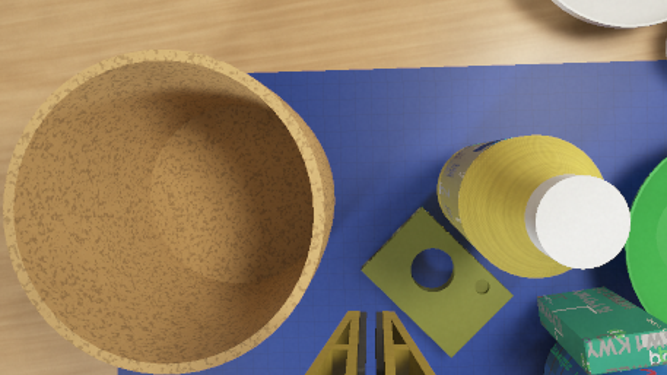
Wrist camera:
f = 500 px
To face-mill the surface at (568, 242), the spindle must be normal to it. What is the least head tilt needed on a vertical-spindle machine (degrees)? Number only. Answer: 0
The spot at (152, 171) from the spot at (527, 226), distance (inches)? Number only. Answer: 10.0
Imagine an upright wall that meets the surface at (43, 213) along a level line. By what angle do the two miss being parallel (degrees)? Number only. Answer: 2
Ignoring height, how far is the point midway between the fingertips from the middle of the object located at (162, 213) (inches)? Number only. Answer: 3.9
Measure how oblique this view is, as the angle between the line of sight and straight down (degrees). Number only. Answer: 7
